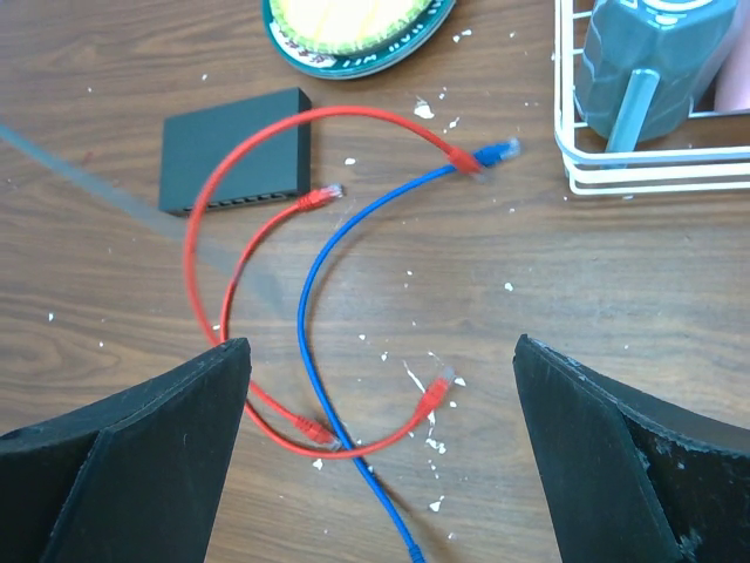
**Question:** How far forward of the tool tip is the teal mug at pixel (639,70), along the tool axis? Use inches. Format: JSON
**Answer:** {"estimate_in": 6.8}

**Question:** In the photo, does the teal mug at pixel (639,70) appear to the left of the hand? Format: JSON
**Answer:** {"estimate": false}

